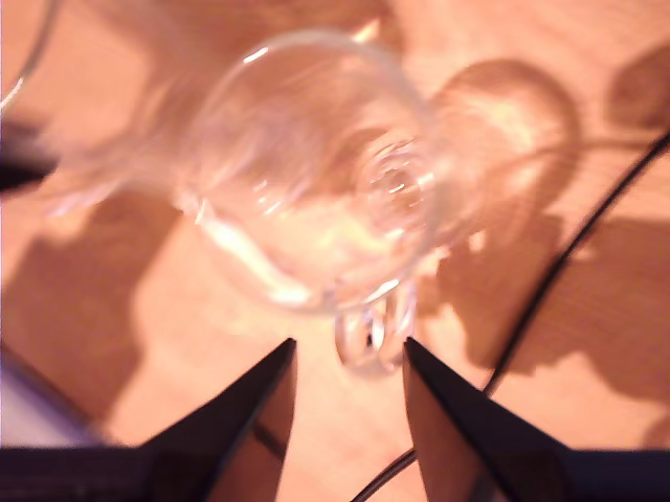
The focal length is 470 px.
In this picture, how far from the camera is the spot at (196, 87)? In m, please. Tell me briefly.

The estimated depth of the spot at (196, 87) from the camera is 0.244 metres.

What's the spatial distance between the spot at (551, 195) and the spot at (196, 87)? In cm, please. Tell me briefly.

The distance of the spot at (551, 195) from the spot at (196, 87) is about 17.7 centimetres.

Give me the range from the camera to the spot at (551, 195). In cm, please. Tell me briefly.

Measured from the camera, the spot at (551, 195) is 18.9 centimetres away.

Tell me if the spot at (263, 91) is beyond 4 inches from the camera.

yes

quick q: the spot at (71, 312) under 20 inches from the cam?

yes

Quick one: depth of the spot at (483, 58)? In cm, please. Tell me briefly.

Looking through the camera, the spot at (483, 58) is about 19.4 centimetres away.

